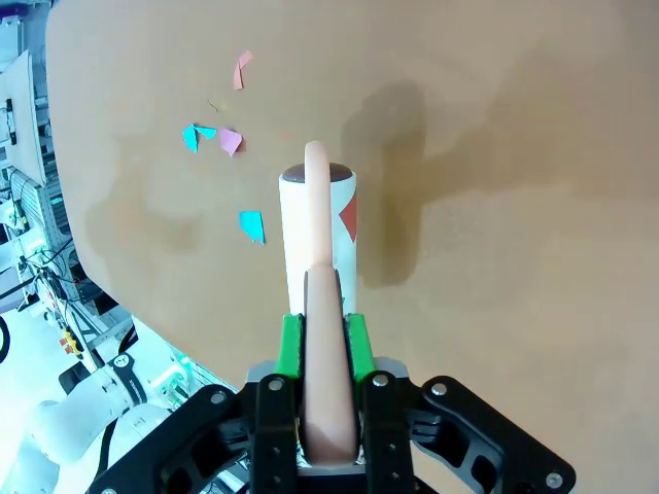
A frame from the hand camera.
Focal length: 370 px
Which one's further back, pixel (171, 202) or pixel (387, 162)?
Pixel (171, 202).
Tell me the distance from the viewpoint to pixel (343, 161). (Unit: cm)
26.2cm.
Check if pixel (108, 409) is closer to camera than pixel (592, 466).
No.
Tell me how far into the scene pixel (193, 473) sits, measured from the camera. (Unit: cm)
9.2cm.
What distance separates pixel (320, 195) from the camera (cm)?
18.0cm.
